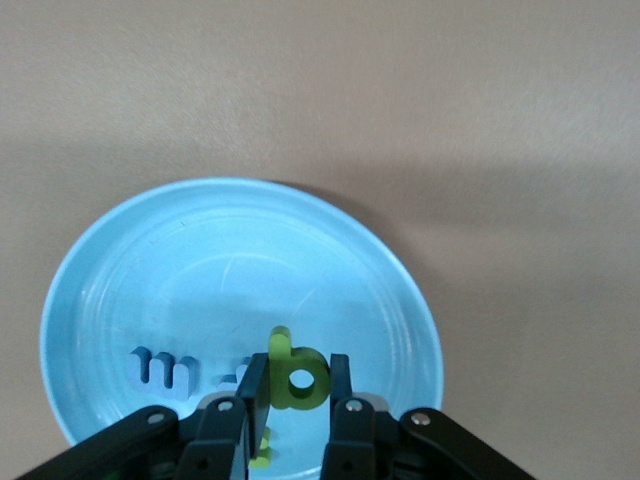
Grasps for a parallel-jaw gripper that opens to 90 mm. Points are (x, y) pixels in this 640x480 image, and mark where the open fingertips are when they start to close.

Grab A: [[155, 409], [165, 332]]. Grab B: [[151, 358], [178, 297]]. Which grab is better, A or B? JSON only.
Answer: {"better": "A", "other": "finger_hits_object"}

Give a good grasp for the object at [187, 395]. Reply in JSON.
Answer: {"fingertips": [[159, 406], [164, 334]]}

